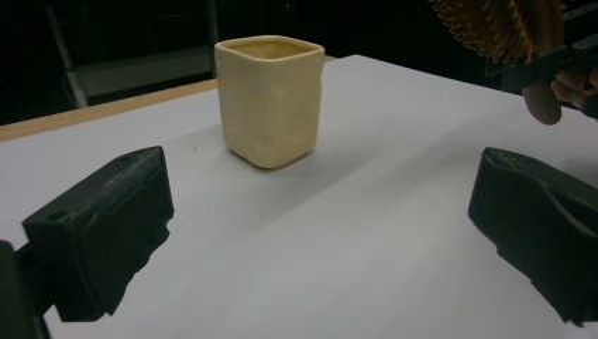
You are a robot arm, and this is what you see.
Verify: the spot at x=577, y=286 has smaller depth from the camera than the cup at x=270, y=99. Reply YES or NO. YES.
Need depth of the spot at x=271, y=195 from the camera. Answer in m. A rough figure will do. Approx. 0.27 m.
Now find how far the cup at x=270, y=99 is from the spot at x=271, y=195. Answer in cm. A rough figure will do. Approx. 8 cm.
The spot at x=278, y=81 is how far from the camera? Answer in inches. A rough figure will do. Approx. 10 in.
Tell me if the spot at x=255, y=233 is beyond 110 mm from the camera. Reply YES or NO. YES.
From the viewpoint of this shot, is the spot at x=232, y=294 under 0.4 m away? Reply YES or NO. YES.
